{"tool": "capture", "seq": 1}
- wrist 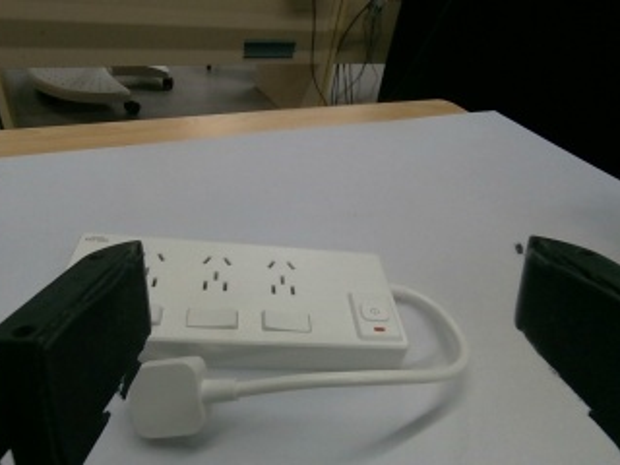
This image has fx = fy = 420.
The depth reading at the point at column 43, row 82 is 163 cm.
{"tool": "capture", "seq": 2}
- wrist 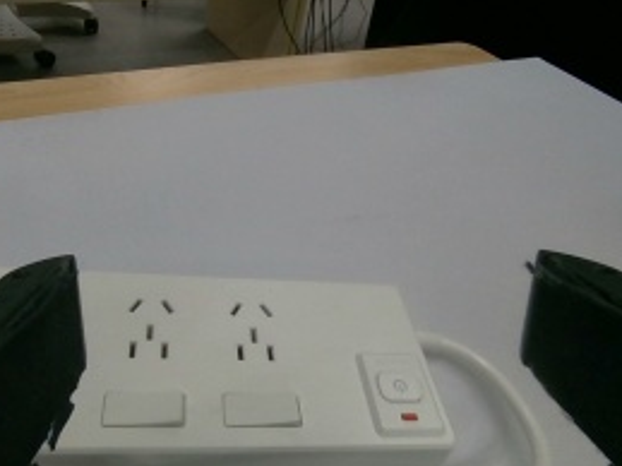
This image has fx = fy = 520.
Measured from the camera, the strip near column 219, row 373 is 20 cm away.
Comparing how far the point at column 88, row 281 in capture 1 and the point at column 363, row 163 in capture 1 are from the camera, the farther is the point at column 363, row 163 in capture 1.
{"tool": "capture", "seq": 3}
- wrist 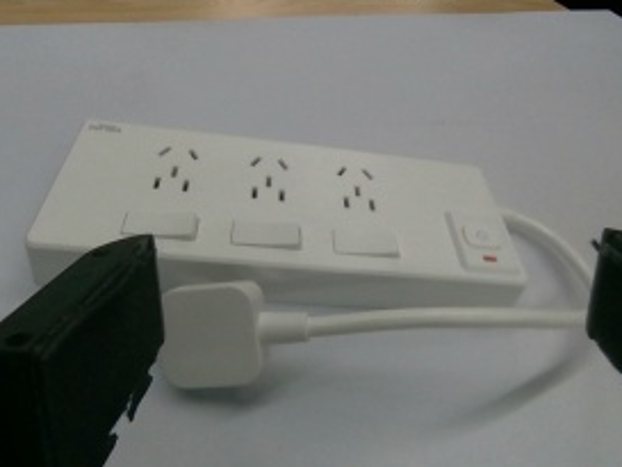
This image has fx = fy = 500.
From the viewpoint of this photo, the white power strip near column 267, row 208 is 23 cm away.
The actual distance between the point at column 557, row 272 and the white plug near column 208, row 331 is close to 19 cm.
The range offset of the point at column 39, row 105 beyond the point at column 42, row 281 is 9 cm.
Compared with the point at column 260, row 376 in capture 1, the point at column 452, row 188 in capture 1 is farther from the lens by 23 cm.
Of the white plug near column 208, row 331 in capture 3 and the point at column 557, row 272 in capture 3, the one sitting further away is the point at column 557, row 272 in capture 3.
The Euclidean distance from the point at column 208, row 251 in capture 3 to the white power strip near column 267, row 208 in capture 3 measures 4 cm.
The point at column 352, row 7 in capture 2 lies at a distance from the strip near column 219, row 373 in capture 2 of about 176 cm.
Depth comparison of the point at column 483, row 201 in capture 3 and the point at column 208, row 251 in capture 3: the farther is the point at column 483, row 201 in capture 3.
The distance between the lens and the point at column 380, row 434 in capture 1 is 24 cm.
